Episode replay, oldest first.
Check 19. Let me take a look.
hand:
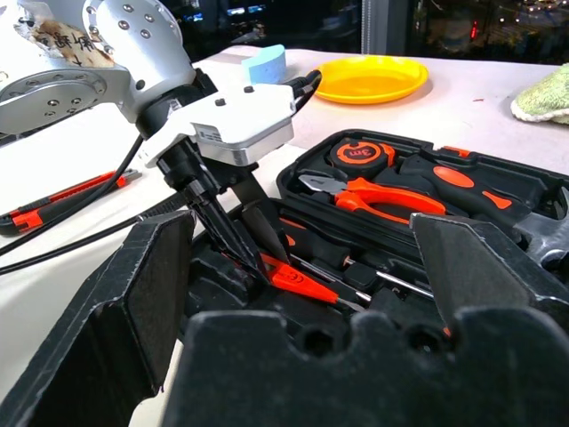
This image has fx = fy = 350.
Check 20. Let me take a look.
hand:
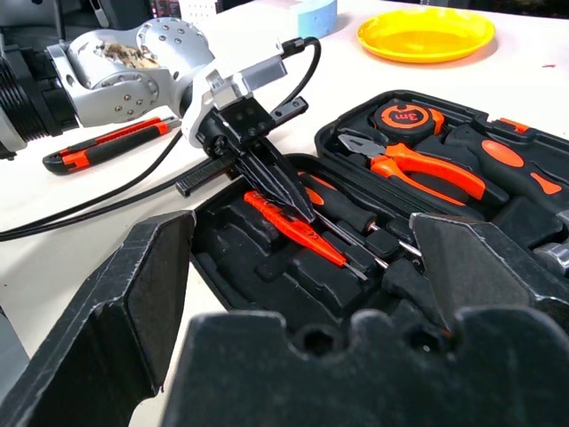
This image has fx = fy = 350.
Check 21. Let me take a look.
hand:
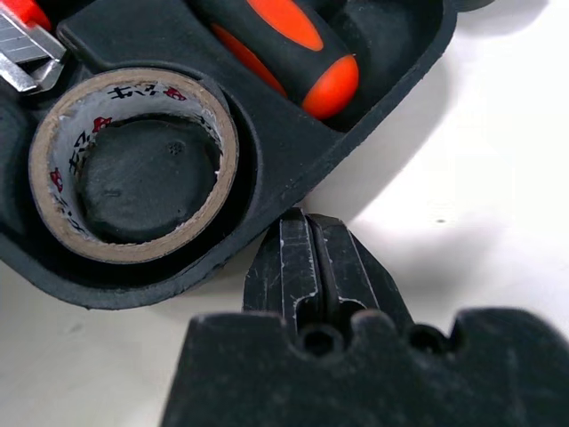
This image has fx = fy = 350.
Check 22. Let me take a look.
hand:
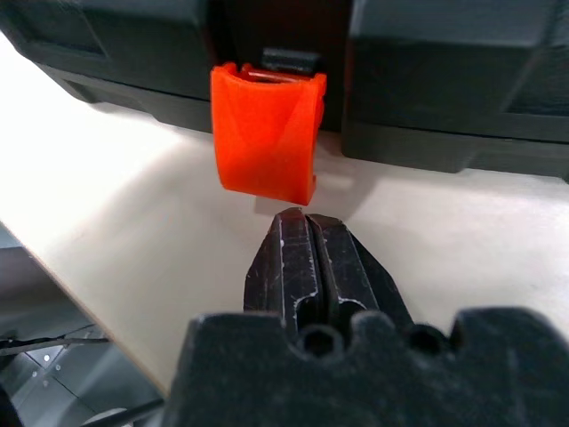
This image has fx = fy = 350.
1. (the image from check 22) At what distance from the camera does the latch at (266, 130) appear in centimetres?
8.3 centimeters
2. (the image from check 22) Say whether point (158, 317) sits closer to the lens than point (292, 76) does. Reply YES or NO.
NO
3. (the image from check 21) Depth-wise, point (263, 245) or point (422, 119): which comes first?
point (263, 245)
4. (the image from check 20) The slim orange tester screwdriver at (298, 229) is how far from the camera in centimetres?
25.3 centimeters
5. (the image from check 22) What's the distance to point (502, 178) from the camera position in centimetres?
10.5 centimeters
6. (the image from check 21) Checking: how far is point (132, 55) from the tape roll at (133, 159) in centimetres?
3.1 centimeters
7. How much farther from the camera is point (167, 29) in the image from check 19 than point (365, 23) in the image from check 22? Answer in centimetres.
14.0 centimeters
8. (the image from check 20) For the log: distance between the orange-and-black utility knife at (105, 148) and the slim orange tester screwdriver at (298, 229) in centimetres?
25.5 centimeters
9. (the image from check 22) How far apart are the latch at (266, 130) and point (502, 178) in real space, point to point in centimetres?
7.4 centimeters
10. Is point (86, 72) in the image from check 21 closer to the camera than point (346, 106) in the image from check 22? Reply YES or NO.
NO
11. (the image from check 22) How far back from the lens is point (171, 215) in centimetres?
12.3 centimeters
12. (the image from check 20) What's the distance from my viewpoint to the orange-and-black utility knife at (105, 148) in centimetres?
38.2 centimeters
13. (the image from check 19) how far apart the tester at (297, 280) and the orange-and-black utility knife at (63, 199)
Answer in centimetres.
28.4 centimeters
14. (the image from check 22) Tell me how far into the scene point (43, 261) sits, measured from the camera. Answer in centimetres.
12.3 centimeters
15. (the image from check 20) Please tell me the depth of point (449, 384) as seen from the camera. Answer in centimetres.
4.1 centimeters
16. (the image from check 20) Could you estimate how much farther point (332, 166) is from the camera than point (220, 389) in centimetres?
24.6 centimeters
